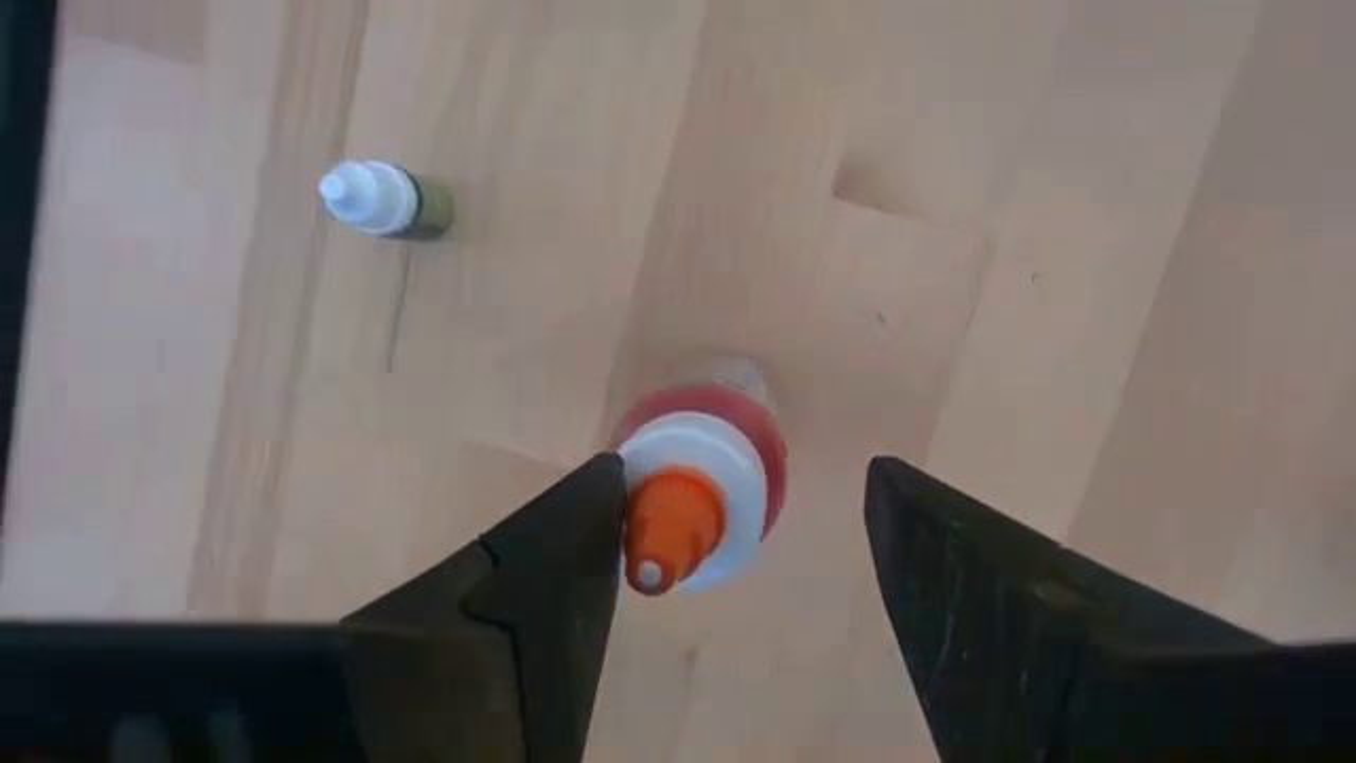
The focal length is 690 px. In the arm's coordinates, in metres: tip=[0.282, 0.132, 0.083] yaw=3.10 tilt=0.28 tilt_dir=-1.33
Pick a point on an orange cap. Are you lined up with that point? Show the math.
Orange cap: pixel (674, 516)
Going straight down, the gripper lands at: (741, 495)
Gap right in the picture ≈ -0.009 m
Gap up in the picture ≈ 0.001 m
Picture right, in the arm's axes = (cos(yaw), sin(yaw)) = (cos(3.10), sin(3.10)) = (-0.999, 0.042)
Picture up, in the arm's axes = (-sin(yaw), cos(yaw)) = (-0.042, -0.999)
Move = gap right × picture right + gap up × picture up = -0.009 × (-0.999, 0.042) + 0.001 × (-0.042, -0.999) = (0.009, -0.001) m
Target = tip + move = (0.282, 0.132) + (0.009, -0.001) = (0.291, 0.131) m
Length of the move = √(0.009² + (-0.001)²) = 0.009 m
Lined up (within 0.02 m)? 0.009 < 0.02, so yes
